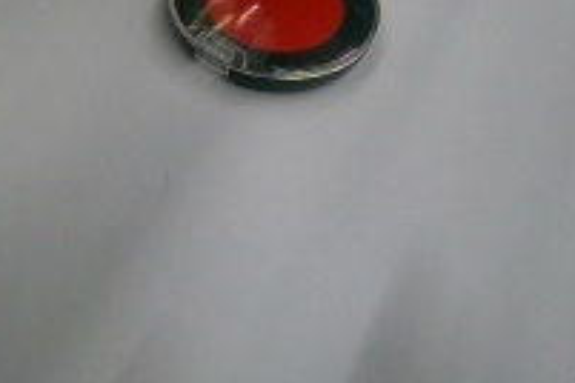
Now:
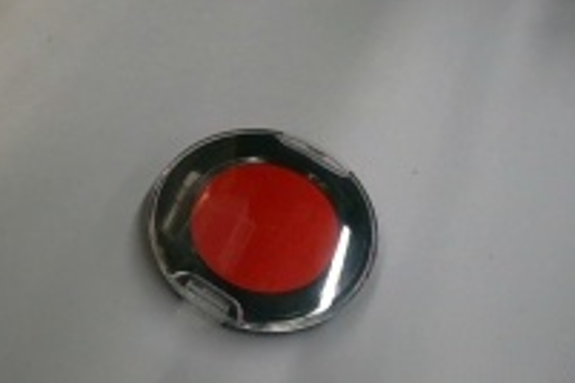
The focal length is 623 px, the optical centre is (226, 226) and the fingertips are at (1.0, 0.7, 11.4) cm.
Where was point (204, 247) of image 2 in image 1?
[217, 13]
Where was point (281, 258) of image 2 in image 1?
[288, 27]
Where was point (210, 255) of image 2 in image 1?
[222, 19]
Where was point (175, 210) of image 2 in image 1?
out of view
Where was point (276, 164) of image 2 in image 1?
out of view
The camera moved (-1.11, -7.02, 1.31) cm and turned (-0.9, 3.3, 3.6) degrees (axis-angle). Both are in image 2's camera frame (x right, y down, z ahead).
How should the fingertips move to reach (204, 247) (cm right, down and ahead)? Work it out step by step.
Same point in image 1: (217, 13)
Lens distortion: small
Without the rotation = (217, 13) rotated by (0.9, -3.3, -3.6) degrees = (167, 3)
Parallax in y = 3 - 247 = -244 px
Pixels from centre = 3 - 226 = -223 px
Depth = (focal length * move down - pixels from centre * move ahead) / parallax = (623 * (-7.02) - (-223) * 1.31) / (-244) = (-4373.46 - (-292.13)) / (-244) = -4081.33 / (-244) = 16.7 cm
Right of the camera = (x - centre x) * depth / focal length = (204 - 226) * 16.7 / 623 = -0.6 cm
Down from the camera = (y - centre y) * depth / focal length = (247 - 226) * 16.7 / 623 = 0.6 cm
From the fingertips = (right, down, depth) - fingertips = (-0.6, 0.6, 16.7) - (1.0, 0.7, 11.4) = (-1.6, -0.1, 5.3) cm
Between the fingers? no
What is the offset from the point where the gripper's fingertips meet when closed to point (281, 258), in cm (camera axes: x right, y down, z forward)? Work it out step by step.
Same point in image 1: (288, 27)
Lens distortion: small
Without the rotation = (288, 27) rotated by (0.9, -3.3, -3.6) degrees = (239, 14)
Parallax in y = 14 - 258 = -244 px
Pixels from centre = 14 - 226 = -212 px
Depth = (focal length * move down - pixels from centre * move ahead) / parallax = (623 * (-7.02) - (-212) * 1.31) / (-244) = (-4373.46 - (-277.72)) / (-244) = -4095.74 / (-244) = 16.8 cm
Right of the camera = (x - centre x) * depth / focal length = (281 - 226) * 16.8 / 623 = 1.5 cm
Down from the camera = (y - centre y) * depth / focal length = (258 - 226) * 16.8 / 623 = 0.9 cm
From the fingertips = (right, down, depth) - fingertips = (1.5, 0.9, 16.8) - (1.0, 0.7, 11.4) = (0.5, 0.2, 5.4) cm
Between the fingers? no
